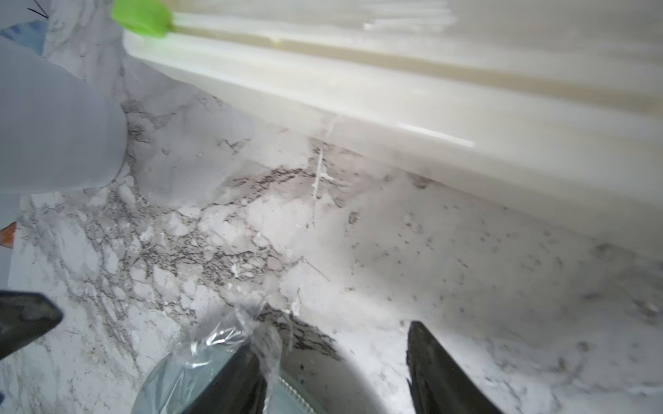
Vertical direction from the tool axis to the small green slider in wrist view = up
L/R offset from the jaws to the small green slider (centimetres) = 7 left
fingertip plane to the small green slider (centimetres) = 3
